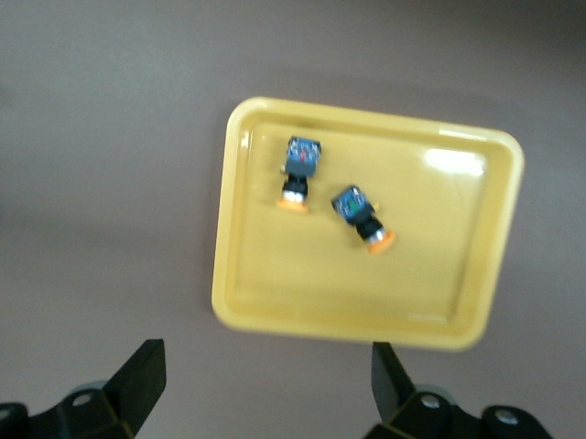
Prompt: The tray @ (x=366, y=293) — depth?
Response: Seen from the camera, the tray @ (x=366, y=293) lies at a depth of 44.9 cm.

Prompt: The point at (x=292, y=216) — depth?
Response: Seen from the camera, the point at (x=292, y=216) lies at a depth of 42.8 cm.

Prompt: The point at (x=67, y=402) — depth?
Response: Seen from the camera, the point at (x=67, y=402) lies at a depth of 10.3 cm.

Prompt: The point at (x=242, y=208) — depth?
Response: Seen from the camera, the point at (x=242, y=208) lies at a depth of 42.3 cm.

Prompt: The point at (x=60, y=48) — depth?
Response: Seen from the camera, the point at (x=60, y=48) lies at a depth of 38.6 cm.

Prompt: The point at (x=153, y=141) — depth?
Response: Seen from the camera, the point at (x=153, y=141) lies at a depth of 40.7 cm.

